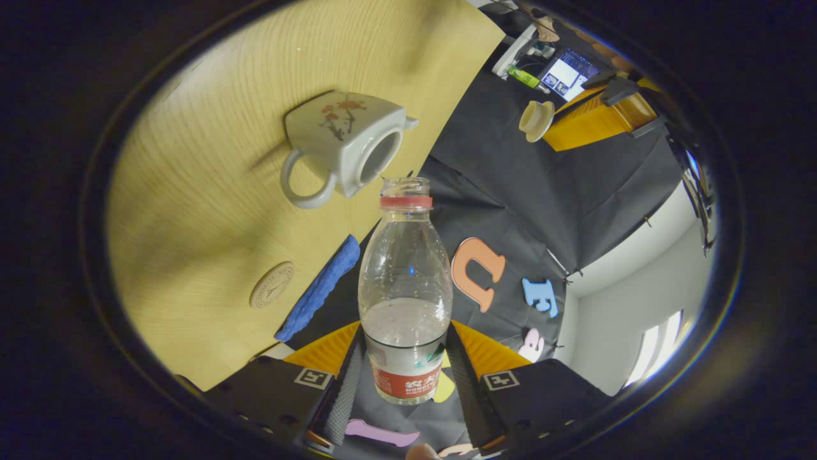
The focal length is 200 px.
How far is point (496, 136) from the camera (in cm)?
84.7
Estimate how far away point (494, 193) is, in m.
1.095
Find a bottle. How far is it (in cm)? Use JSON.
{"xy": [404, 283], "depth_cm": 11.2}
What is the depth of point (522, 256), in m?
1.102
